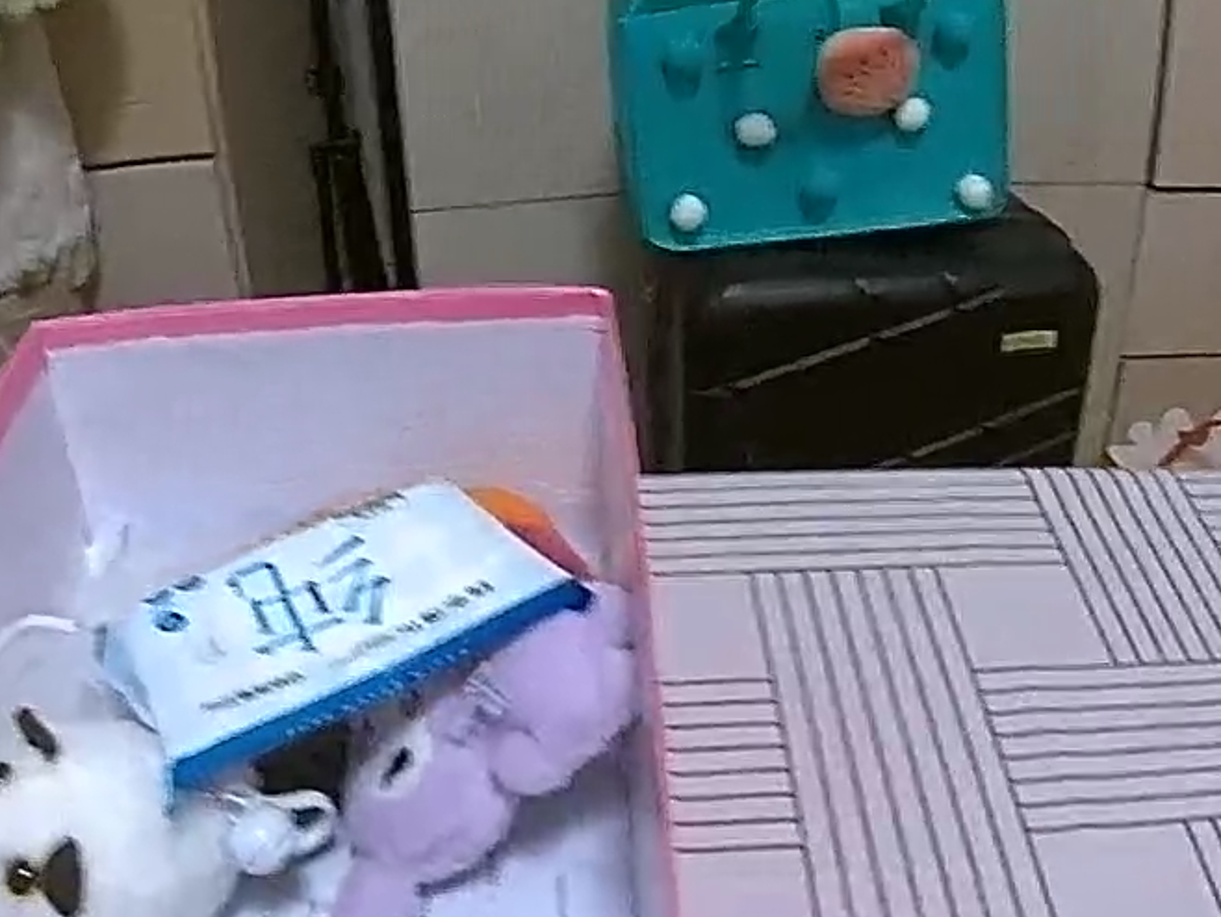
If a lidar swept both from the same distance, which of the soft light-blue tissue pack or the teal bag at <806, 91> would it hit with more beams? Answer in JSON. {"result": "the teal bag"}
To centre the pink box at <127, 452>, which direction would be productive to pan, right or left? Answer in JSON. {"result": "left"}
